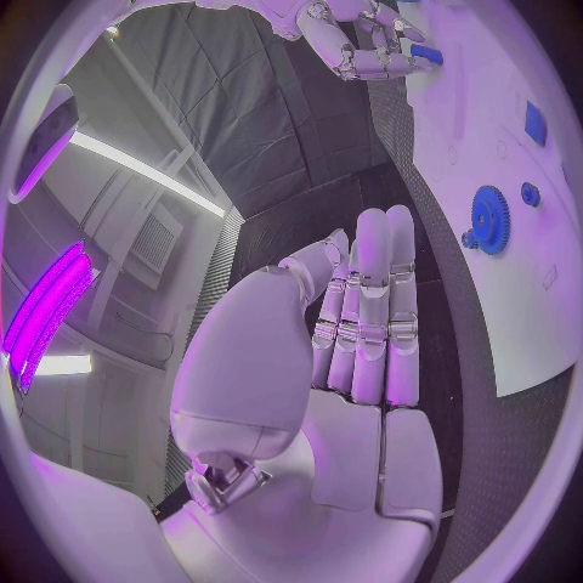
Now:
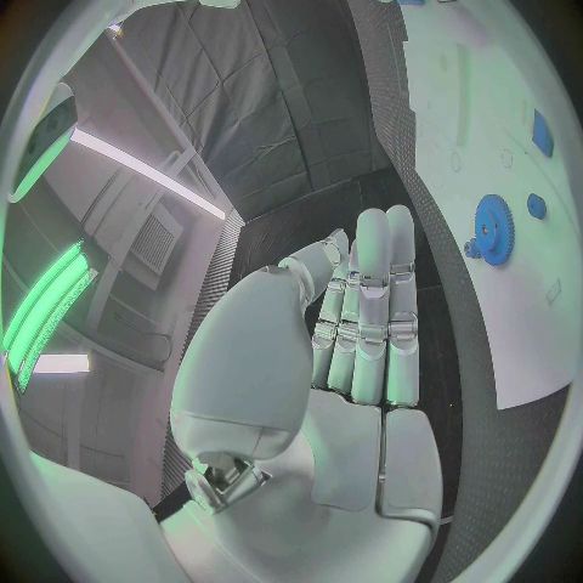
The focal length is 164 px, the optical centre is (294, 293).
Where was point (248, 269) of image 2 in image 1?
[248, 267]
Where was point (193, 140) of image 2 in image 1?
[192, 138]
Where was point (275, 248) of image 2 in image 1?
[274, 245]
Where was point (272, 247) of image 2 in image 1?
[272, 243]
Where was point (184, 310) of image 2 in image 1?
[185, 308]
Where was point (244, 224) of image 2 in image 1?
[244, 221]
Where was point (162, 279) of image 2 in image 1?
[162, 279]
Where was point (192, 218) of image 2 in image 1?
[192, 216]
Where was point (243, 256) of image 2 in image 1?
[243, 254]
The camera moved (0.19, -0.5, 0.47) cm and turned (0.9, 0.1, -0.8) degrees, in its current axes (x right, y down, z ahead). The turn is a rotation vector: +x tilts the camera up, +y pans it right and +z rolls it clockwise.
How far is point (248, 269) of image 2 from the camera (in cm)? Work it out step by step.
Match in image 1: (248, 267)
Lens distortion: small
With the camera's turn undone = (248, 267) rotated by (-0.9, -0.1, 0.8) degrees = (248, 269)
Shift in x = 248 - 248 = 0 px, too small to triangulate
Estimated depth ~ 117.1 cm
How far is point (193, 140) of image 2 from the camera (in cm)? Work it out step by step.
Match in image 1: (192, 138)
Lens distortion: too large to triangulate
Estimated depth ~ 89.5 cm
